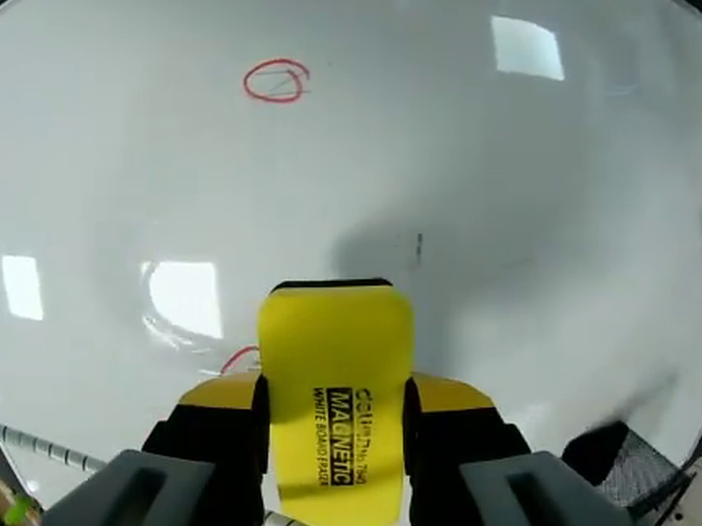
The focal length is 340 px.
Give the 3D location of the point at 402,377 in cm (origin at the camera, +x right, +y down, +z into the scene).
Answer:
(1.5, 3.4, 9.6)

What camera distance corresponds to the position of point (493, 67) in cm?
15.2

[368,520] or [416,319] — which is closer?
[368,520]

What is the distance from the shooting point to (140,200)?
0.159 meters

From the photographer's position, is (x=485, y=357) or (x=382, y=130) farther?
(x=485, y=357)

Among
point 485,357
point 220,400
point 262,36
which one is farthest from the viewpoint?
point 485,357

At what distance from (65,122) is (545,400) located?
14.15 inches

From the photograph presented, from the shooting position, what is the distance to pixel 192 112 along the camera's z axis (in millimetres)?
152

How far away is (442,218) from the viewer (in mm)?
165

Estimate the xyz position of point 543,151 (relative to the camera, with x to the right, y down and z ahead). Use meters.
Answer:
(0.108, -0.059, 0.161)

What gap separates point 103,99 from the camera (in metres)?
0.147

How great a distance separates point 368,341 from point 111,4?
10.03 inches

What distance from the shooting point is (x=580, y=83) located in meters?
0.154

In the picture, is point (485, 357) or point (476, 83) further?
point (485, 357)

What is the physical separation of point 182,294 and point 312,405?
0.110m

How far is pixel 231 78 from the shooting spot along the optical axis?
0.150m

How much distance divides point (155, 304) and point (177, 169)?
76 mm

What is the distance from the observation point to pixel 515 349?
180 millimetres

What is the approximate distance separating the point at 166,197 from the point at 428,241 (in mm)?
137

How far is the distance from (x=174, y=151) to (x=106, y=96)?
6.7cm

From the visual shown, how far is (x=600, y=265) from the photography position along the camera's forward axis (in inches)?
6.83

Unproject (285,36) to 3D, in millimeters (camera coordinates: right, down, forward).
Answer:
(-34, -117, 147)

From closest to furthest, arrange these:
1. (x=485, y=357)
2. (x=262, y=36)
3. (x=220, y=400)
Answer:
(x=220, y=400) < (x=262, y=36) < (x=485, y=357)
